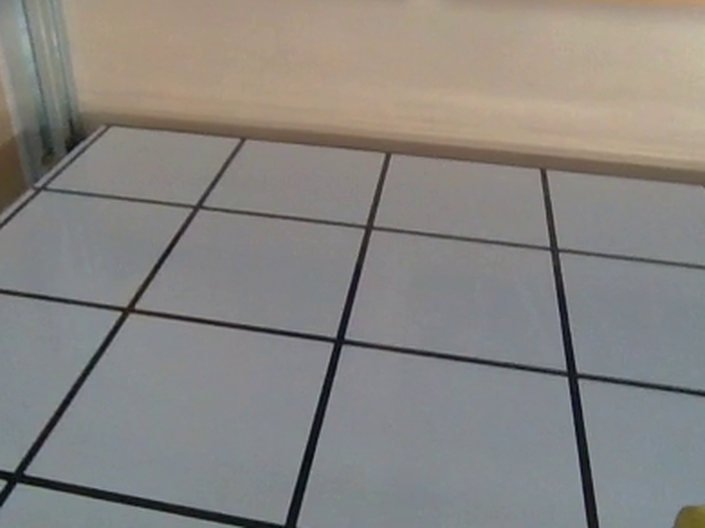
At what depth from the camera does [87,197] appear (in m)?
0.415

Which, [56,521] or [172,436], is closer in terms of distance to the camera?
[56,521]

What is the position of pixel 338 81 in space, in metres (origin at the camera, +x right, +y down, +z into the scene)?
(-0.010, -0.124, 0.488)

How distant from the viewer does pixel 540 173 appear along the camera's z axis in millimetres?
466

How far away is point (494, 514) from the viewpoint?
0.245 meters

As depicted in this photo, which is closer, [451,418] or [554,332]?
[451,418]

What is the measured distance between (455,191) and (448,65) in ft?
0.295

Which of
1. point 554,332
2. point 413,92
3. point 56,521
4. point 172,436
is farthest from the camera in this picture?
point 413,92

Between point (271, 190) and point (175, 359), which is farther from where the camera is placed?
point (271, 190)

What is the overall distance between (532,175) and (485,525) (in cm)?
27.4

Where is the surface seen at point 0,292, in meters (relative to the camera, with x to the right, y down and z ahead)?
(-0.170, 0.014, 0.333)

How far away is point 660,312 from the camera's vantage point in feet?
1.143

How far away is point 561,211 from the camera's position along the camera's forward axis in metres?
0.426

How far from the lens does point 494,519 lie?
0.242 meters

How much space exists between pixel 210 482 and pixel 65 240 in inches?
7.33

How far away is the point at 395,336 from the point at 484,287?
0.201ft

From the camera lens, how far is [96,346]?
304mm

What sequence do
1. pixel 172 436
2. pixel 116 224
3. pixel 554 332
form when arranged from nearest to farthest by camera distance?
pixel 172 436 → pixel 554 332 → pixel 116 224

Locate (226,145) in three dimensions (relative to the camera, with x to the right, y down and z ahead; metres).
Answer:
(-0.086, -0.081, 0.483)

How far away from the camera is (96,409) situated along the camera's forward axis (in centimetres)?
27.3

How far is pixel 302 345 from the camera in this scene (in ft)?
1.027

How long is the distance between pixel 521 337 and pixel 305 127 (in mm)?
249

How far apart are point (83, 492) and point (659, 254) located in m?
0.309
